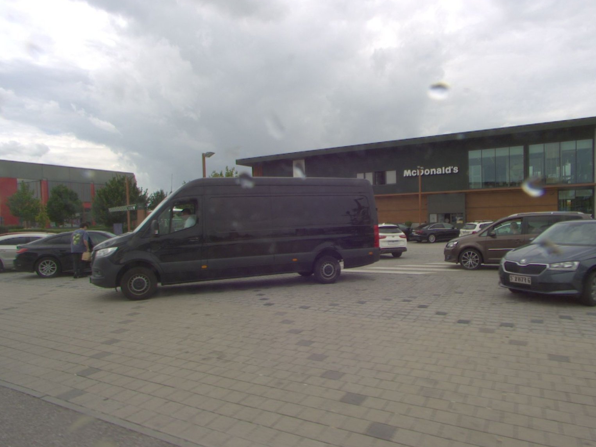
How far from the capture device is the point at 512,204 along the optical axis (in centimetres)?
3483

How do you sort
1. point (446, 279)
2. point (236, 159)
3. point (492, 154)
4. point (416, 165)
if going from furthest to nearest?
1. point (236, 159)
2. point (416, 165)
3. point (492, 154)
4. point (446, 279)

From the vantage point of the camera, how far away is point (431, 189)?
3866 centimetres

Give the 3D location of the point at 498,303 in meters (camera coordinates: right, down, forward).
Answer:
(3.66, 1.40, 6.74)

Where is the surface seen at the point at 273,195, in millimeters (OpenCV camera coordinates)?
(-576, -637, 9266)

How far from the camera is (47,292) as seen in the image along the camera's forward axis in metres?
9.65

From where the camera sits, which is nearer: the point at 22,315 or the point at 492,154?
the point at 22,315

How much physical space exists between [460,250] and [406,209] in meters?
29.5

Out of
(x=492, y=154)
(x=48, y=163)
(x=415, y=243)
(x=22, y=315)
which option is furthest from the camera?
(x=48, y=163)

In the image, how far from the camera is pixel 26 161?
2645 inches

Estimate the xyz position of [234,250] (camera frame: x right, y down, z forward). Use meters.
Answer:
(-1.45, 0.59, 8.96)

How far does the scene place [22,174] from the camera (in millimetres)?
66631

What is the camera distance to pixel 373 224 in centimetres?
1002

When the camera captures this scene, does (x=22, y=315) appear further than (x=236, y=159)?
No

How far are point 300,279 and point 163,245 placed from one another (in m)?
3.74

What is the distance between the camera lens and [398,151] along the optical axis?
1590 inches

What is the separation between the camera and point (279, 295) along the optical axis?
825 centimetres

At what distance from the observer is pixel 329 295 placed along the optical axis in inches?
315

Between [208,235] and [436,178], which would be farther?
[436,178]

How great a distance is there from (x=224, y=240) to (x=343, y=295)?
2951 mm

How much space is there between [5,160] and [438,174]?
6642 cm

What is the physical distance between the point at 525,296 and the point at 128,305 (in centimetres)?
773

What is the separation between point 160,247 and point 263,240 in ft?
7.38
